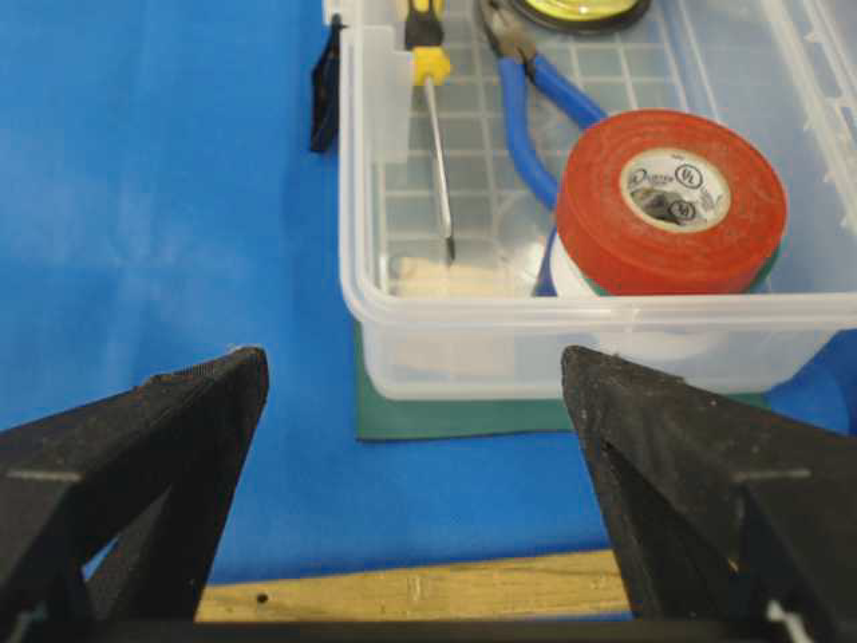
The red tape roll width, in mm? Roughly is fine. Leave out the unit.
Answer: 74
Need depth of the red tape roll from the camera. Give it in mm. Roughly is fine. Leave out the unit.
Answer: 298
